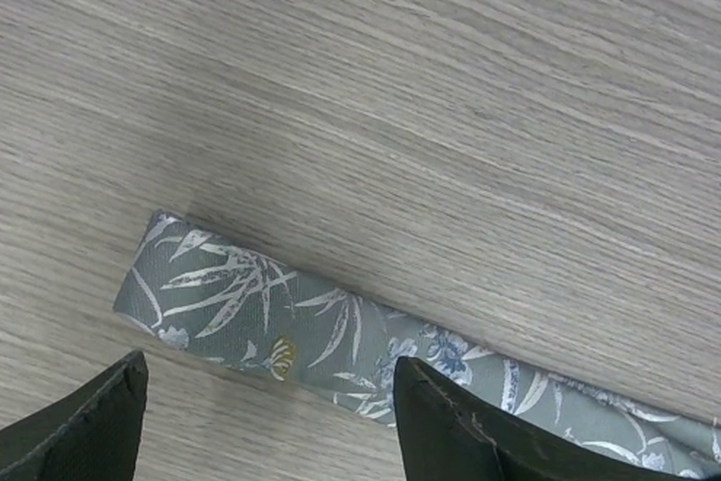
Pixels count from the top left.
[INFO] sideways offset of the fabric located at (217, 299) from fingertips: 1.7 centimeters to the left
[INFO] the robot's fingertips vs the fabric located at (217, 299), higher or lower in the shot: lower
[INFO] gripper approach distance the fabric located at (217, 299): 2.3 centimeters
